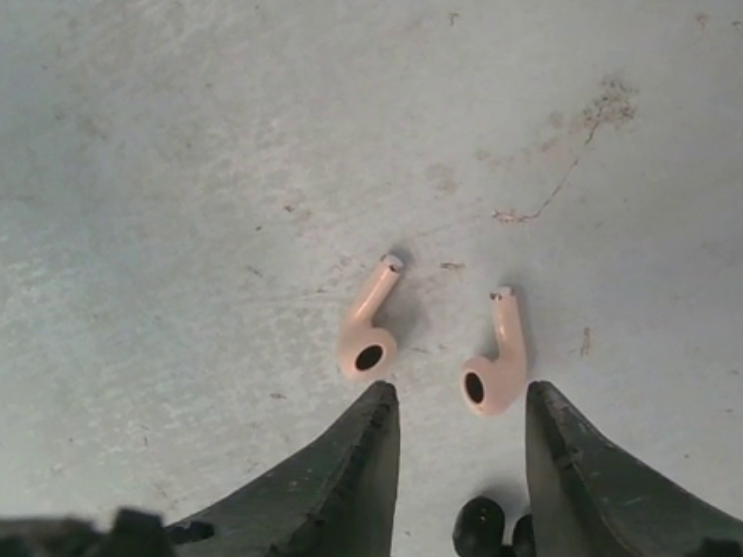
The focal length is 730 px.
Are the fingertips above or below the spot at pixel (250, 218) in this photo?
Below

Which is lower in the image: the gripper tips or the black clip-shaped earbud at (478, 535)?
The black clip-shaped earbud at (478, 535)

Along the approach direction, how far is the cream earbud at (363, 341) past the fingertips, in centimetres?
2.2

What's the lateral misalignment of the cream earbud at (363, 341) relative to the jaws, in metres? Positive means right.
-0.022

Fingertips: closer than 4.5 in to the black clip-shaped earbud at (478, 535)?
Yes

